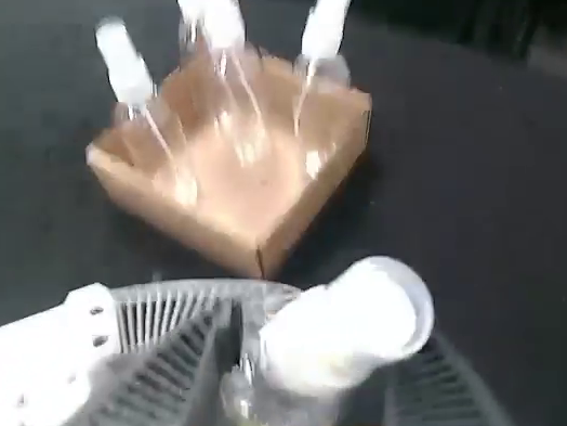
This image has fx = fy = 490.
Q1. Is the distance from the camera to the surface at (448, 208) smaller than the distance from the camera to the surface at (96, 111)?
Options: No | Yes
A1. Yes

Q2. Camera-wise, the surface at (361, 230) or the surface at (27, 48), which is closer?
Options: the surface at (361, 230) | the surface at (27, 48)
A2. the surface at (361, 230)

Q3. What's the depth of the surface at (113, 275) in this frame?
Options: 36.0 cm | 75.6 cm | 158.8 cm
A3. 36.0 cm

Q4. Is it the surface at (559, 130) or the surface at (131, 390) that's farther from the camera?
Options: the surface at (559, 130) | the surface at (131, 390)
A4. the surface at (559, 130)

Q5. From the surface at (96, 111), how far is the surface at (131, 390)?
Options: 23.9 cm | 40.2 cm
A5. 40.2 cm

Q6. How far is the surface at (113, 275) to the surface at (559, 130)?
Options: 7.3 cm | 36.0 cm | 12.4 cm | 21.1 cm
A6. 36.0 cm

